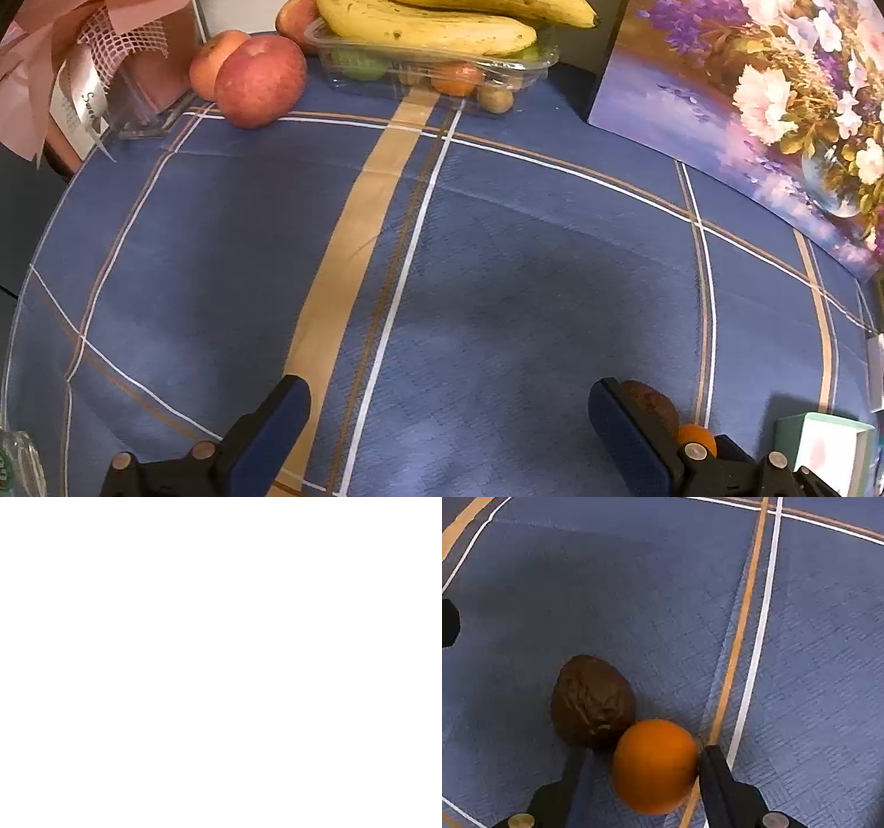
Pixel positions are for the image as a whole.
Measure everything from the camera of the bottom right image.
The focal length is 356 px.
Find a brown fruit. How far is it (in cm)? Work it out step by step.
Location: (593, 701)
Opposite edges: (551, 698), (636, 706)
Span in pixels = sqrt((636 - 551)^2 + (706 - 698)^2) = 85 px
Real span: about 3.5 cm
Depth = focal length * real span / span in pixels = 356 * 3.5 / 85 = 14.7 cm
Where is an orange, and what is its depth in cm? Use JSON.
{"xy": [655, 766], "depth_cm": 11.6}
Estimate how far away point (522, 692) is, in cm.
16.8
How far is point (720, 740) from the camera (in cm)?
14.3
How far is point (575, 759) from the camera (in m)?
0.11
